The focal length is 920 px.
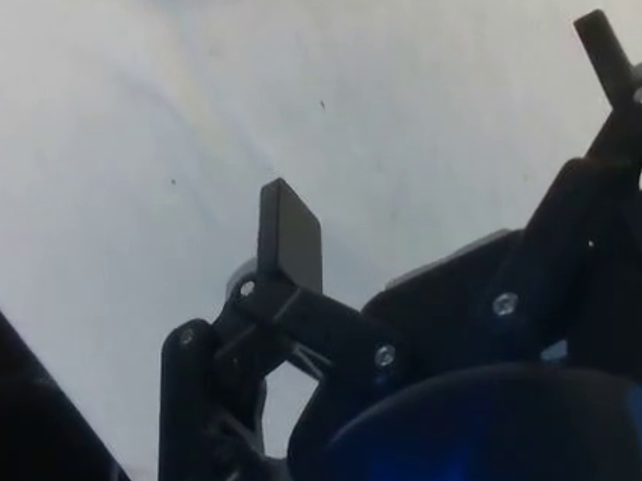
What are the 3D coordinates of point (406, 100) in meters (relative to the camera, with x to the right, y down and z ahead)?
(0.048, -0.078, 0.515)

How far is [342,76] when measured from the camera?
512mm

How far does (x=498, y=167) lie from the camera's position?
53.1 centimetres

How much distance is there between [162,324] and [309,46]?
0.244 meters

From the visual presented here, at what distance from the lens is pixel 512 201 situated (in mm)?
544

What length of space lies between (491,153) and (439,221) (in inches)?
2.21

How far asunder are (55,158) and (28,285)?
0.116 metres

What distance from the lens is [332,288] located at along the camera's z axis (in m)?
0.603

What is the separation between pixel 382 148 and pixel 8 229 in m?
0.262

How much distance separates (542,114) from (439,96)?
57 mm

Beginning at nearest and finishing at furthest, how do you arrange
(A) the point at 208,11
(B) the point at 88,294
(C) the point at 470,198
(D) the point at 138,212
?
(A) the point at 208,11
(C) the point at 470,198
(D) the point at 138,212
(B) the point at 88,294

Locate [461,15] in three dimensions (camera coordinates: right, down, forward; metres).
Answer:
(0.073, -0.117, 0.481)

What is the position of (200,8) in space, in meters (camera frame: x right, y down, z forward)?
(-0.065, -0.126, 0.502)

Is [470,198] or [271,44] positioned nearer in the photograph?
[271,44]

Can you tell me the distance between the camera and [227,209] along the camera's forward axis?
57.9cm

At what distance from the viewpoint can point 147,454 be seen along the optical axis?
74.1 centimetres

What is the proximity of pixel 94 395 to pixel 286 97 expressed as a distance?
1.018 ft

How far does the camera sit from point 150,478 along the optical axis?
76.1cm

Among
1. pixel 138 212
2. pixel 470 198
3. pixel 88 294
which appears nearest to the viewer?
pixel 470 198

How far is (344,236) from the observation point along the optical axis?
57.7 cm

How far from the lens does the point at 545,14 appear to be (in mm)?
474

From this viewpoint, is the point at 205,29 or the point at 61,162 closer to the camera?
the point at 205,29

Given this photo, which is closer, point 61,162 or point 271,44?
point 271,44
